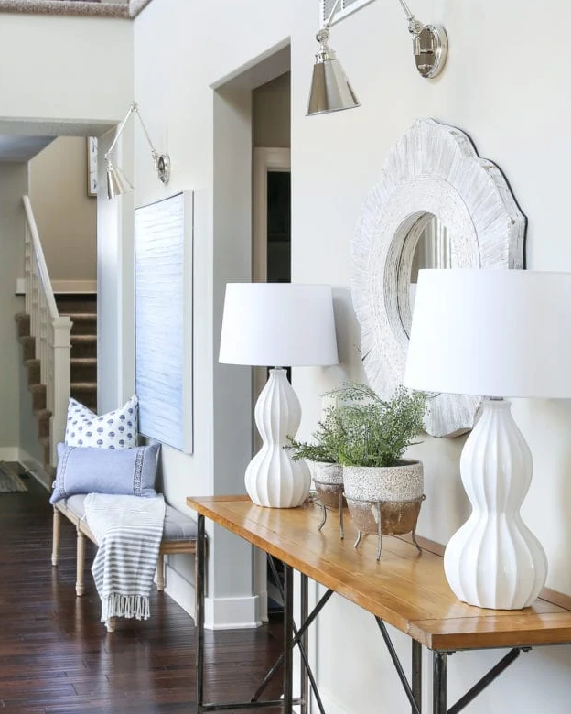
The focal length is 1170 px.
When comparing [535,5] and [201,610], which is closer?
[535,5]

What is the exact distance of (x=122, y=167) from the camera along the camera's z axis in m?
6.57

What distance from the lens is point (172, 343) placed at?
223 inches

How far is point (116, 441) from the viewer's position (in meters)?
6.17

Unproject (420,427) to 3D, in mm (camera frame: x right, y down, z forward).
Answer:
(347, 180, 3011)

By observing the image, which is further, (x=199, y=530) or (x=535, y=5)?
(x=199, y=530)

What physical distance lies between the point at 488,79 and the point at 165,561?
3.74m

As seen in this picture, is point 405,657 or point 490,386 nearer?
point 490,386

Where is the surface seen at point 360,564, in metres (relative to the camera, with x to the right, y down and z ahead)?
(0.18, 0.49, 2.74)

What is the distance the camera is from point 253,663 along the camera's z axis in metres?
4.65

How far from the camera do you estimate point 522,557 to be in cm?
233

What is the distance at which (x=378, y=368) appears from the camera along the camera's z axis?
11.1ft

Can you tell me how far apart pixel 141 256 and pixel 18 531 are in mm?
2242

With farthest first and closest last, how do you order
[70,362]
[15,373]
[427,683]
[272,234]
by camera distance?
[15,373] → [70,362] → [272,234] → [427,683]

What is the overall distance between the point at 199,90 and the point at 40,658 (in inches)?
101

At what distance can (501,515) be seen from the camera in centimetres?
236

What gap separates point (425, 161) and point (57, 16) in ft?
13.2

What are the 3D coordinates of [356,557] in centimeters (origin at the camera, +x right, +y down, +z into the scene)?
(17, 48, 281)

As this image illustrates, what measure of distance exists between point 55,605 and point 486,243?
11.6 feet

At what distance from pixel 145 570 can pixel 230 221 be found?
61.7 inches

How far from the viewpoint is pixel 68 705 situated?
161 inches

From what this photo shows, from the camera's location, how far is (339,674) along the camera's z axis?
148 inches

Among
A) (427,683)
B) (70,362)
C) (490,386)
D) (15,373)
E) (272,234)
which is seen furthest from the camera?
(15,373)
